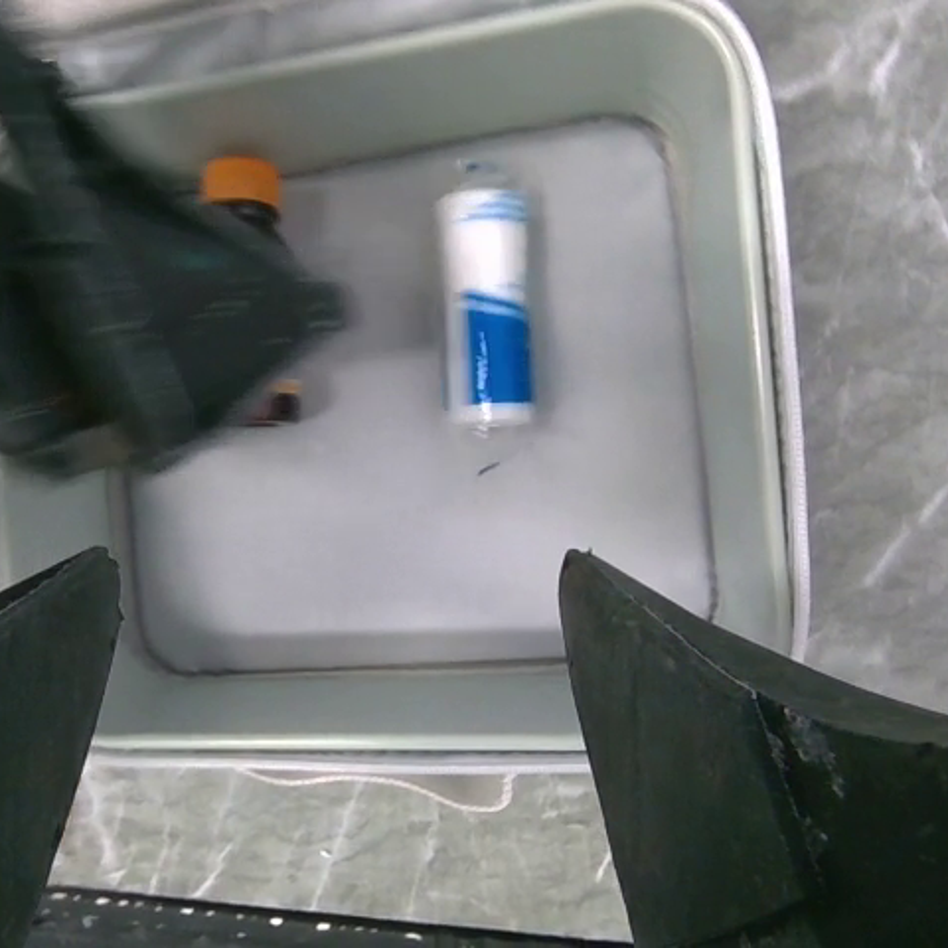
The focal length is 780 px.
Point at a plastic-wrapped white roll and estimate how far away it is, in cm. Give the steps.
Pixel: (482, 216)
Opposite edges: (445, 299), (526, 296)
Size in the image = √((526 - 445)² + (299 - 296)²) = 81 px
Real size ≈ 3.0 cm
Depth = focal length × real size / size in the image = 780 × 3.0 / 81 = 28.9 cm
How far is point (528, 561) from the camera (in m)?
0.296
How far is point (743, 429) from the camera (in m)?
0.230
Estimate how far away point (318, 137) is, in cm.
28.7
